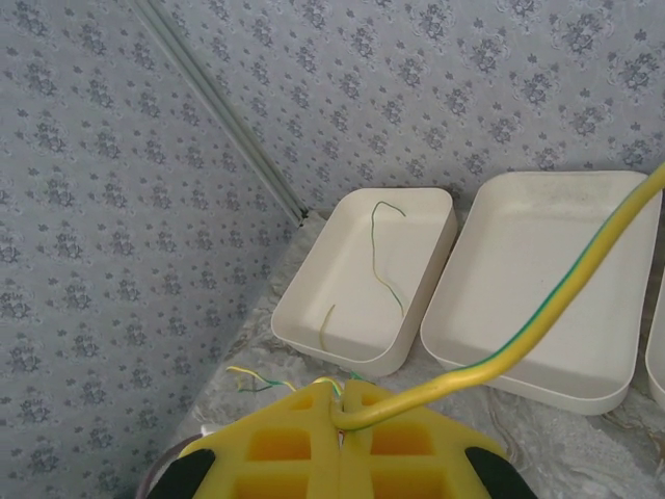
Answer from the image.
If I drew a straight line from the spot at pixel [324, 172] to the spot at pixel [626, 351], how long would it be? Give it in centimetres.
around 64.8 cm
If I'm looking through this camera, how far away is the spot at pixel [451, 147]? Give it in centimetres.
around 71.7 cm
How far does the spot at pixel [443, 443] lie from the point of view of this shot? Give it in centimetres.
around 6.5 cm
So how far away from us is the spot at pixel [166, 364] in this picture? Give it in centimetres.
around 81.6 cm
